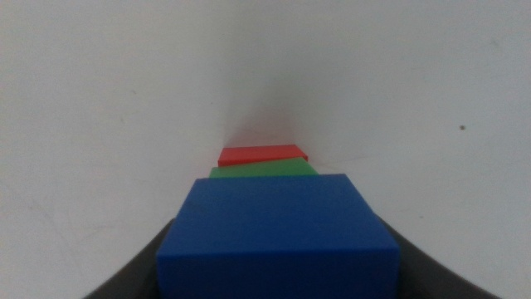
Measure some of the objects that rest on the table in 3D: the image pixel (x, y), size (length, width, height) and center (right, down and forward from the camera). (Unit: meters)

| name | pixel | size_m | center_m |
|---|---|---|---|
| red block | [228, 156] | [0.058, 0.010, 0.016] | [-0.002, 0.003, 0.250] |

